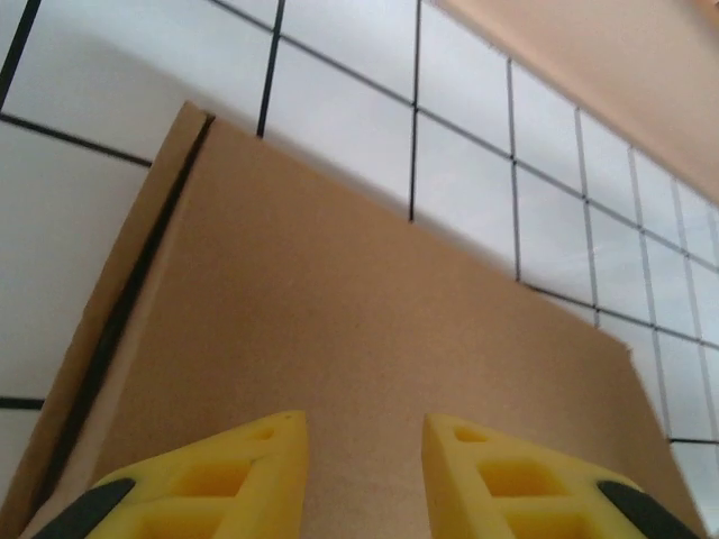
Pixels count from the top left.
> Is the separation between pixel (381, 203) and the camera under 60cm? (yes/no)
Yes.
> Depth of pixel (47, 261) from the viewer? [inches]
I'd say 6.4in.
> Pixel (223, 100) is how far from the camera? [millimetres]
Around 216mm.
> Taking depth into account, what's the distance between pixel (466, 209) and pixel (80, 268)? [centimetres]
They're about 22.7cm apart.
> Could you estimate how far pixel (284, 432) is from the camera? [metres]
Approximately 0.080m.
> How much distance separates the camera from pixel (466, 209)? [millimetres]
I'd say 301mm.
